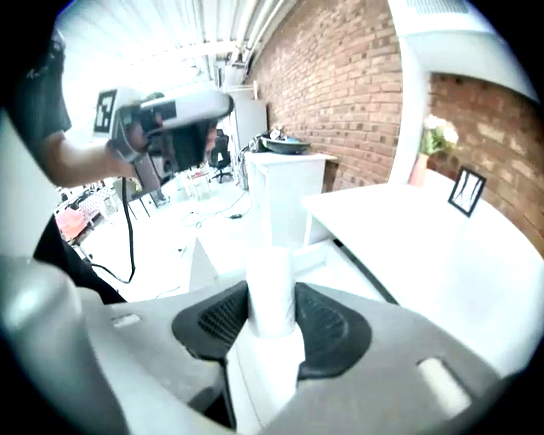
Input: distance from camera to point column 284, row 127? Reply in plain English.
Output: Looks like 1582 mm.
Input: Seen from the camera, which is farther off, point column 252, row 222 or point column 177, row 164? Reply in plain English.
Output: point column 252, row 222
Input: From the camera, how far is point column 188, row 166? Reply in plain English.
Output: The camera is 173 mm from point column 188, row 166.
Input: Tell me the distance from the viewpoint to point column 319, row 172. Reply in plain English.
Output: Looks like 935 mm.
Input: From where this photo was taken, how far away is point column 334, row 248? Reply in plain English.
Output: Approximately 297 mm.
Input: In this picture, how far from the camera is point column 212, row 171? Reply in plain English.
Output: 2773 mm, roughly.
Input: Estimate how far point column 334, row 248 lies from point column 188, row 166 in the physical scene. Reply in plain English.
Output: 349 mm or so.
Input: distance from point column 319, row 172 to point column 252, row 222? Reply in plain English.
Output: That's roughly 920 mm.
